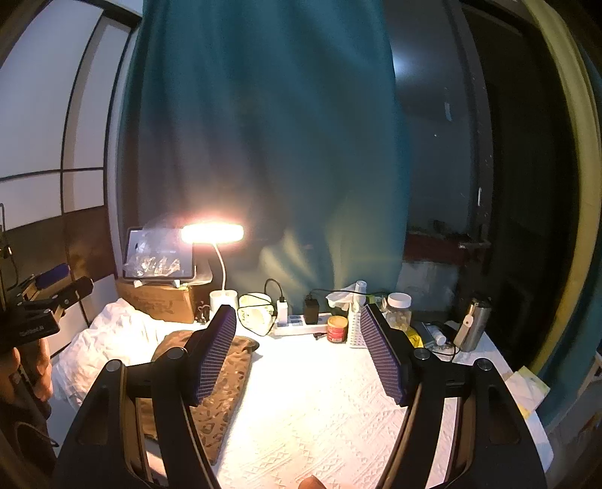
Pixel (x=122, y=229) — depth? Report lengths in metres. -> It's about 0.61 m away.
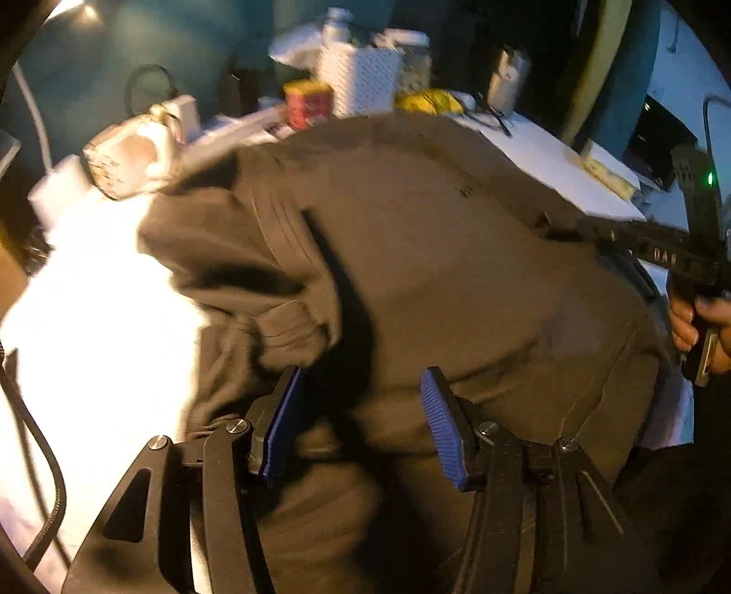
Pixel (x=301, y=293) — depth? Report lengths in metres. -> It's about 0.17 m away.
